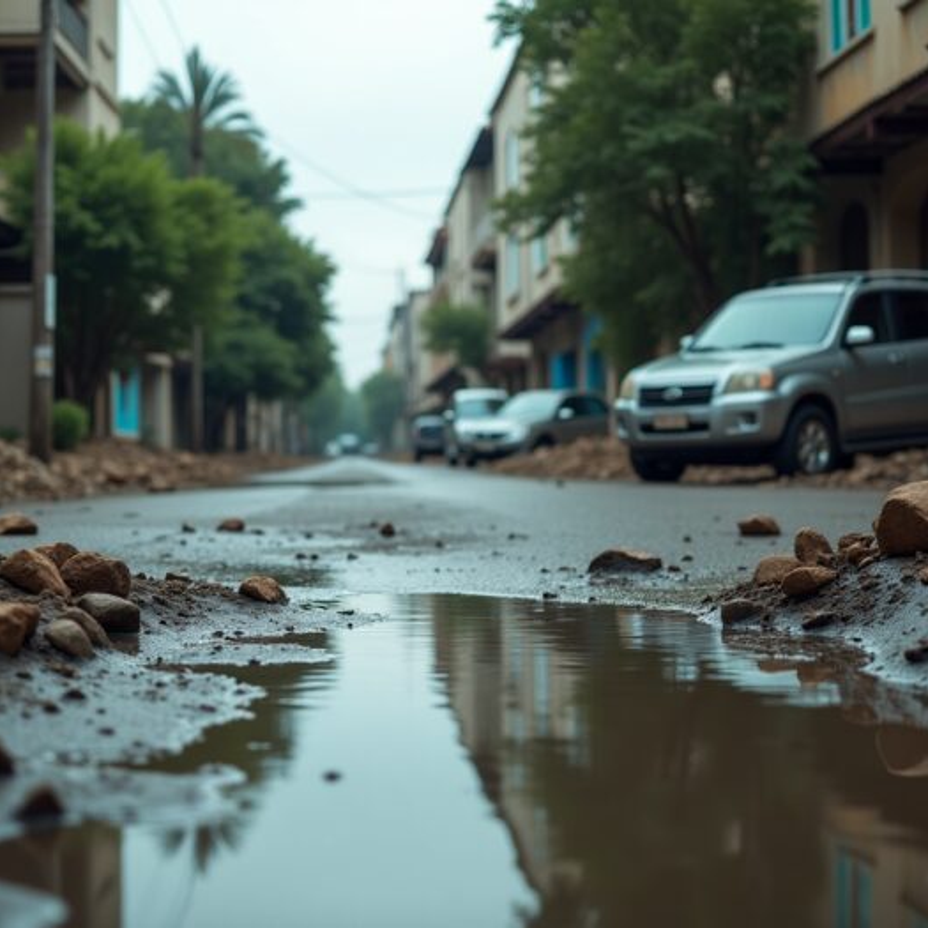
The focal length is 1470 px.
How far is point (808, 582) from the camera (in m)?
4.32
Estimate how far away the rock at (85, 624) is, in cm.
365.0
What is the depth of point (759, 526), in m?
7.84
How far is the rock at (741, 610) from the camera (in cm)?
434.8
